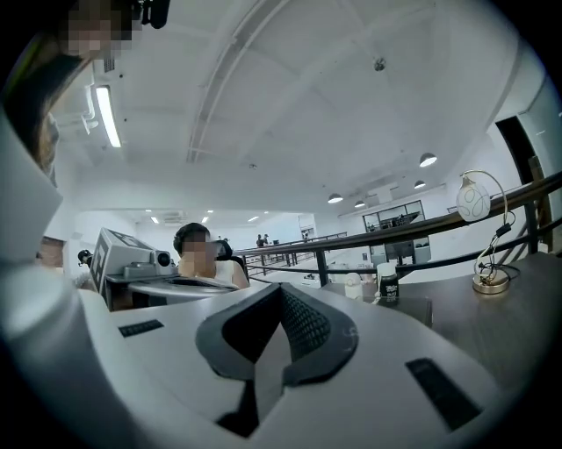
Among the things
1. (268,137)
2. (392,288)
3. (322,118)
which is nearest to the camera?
(392,288)

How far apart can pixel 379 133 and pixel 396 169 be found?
2.250m

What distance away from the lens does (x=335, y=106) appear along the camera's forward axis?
212.5 cm

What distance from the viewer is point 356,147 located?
326.0cm

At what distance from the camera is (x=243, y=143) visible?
2.813 m

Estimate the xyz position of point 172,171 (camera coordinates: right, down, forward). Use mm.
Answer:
(-2763, -1260, 2671)

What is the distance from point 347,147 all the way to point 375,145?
2.883ft

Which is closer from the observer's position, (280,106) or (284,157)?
(280,106)

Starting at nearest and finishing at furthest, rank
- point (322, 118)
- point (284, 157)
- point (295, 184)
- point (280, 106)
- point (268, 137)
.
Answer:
point (280, 106)
point (322, 118)
point (268, 137)
point (284, 157)
point (295, 184)

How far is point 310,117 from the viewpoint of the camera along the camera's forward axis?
2418 millimetres

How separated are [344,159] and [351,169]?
70.8 centimetres

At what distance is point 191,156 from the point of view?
8.746ft

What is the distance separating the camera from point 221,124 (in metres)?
2.206

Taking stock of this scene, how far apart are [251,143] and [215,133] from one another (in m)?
0.850

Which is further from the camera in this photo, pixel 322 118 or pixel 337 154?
pixel 337 154

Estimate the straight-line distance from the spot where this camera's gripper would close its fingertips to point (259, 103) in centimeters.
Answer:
293.6

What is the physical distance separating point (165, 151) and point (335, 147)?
4.334m

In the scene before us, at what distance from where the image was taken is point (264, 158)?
3.487 m

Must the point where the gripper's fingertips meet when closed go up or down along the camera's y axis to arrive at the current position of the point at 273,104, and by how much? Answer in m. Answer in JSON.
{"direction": "up", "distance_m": 2.253}

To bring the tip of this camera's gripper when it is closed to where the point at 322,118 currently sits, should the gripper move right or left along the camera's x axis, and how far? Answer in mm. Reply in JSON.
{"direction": "right", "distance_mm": 891}

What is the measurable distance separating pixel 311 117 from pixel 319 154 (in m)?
1.245

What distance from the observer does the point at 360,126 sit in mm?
2566

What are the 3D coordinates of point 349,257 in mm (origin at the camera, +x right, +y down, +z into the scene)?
(3397, 1840, 6267)

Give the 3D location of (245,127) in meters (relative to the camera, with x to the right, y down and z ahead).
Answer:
(-0.782, -1.986, 2.418)

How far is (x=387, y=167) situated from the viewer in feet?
12.846

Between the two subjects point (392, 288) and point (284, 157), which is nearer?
point (392, 288)

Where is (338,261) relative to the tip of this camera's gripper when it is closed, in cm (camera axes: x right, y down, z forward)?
(280.8, 196.9, 611.6)
